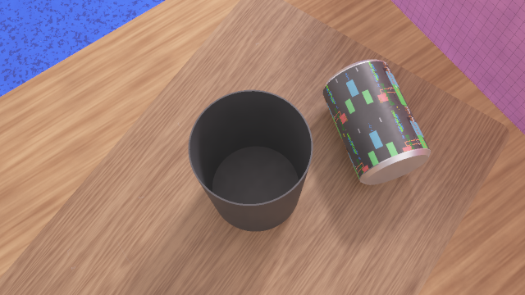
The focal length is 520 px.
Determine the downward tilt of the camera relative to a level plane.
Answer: About 69 degrees.
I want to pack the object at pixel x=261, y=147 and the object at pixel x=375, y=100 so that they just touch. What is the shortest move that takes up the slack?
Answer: About 4.9 cm.
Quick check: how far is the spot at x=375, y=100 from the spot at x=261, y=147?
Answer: About 13.3 cm.
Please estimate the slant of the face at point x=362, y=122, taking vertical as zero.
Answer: About 56 degrees.
